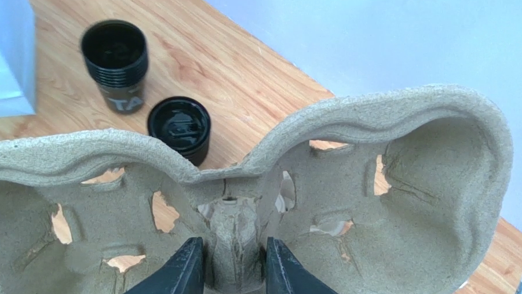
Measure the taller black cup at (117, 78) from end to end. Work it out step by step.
True size ≈ 13.4 cm
Edges: (110, 19), (122, 113)
Apparent size = √((122 - 110)² + (113 - 19)²) = 95 px
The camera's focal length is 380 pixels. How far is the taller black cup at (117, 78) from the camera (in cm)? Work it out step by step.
Distance from the camera = focal length × true size / apparent size = 380 × 13.4 / 95 = 53.6 cm
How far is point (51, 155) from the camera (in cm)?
12.2
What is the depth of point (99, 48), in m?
0.532
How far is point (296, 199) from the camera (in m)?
0.169
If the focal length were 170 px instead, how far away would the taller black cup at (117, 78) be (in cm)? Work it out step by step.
Distance from the camera = focal length × true size / apparent size = 170 × 13.4 / 95 = 24.0 cm
